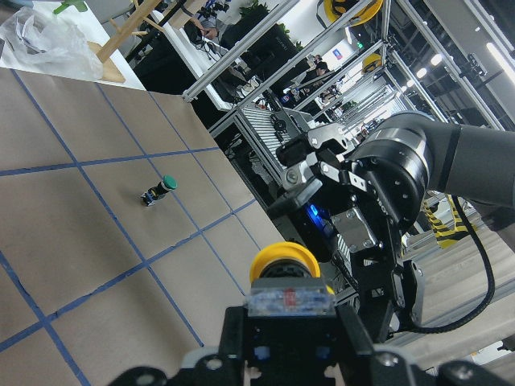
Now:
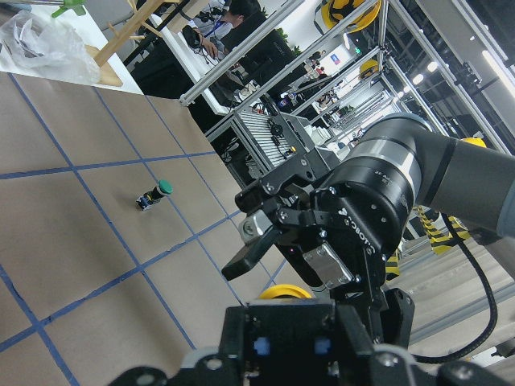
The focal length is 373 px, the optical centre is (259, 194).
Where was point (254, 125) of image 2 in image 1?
[257, 120]
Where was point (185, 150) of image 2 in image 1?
[189, 146]
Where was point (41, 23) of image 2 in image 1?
[43, 20]
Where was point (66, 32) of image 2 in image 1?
[68, 28]
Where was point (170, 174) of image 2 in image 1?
[174, 169]
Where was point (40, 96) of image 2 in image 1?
[43, 93]
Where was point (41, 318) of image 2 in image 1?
[48, 314]
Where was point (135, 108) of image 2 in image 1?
[138, 104]
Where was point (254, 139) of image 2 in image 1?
[257, 135]
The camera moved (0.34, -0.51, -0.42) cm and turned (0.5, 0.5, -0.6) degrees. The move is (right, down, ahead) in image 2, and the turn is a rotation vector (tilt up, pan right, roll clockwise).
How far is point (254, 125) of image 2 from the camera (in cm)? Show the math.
In image 1: (257, 120)
Lens distortion: small
With the camera's turn undone = (257, 120) rotated by (-0.5, -0.5, 0.6) degrees = (255, 123)
Disparity in y = 123 − 125 = -2 px, too small to triangulate
Depth ≈ 218.8 cm
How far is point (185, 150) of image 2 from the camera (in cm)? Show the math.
In image 1: (189, 146)
Lens distortion: small
With the camera's turn undone = (189, 146) rotated by (-0.5, -0.5, 0.6) degrees = (186, 148)
Disparity in y = 148 − 150 = -2 px, too small to triangulate
Depth ≈ 120.9 cm
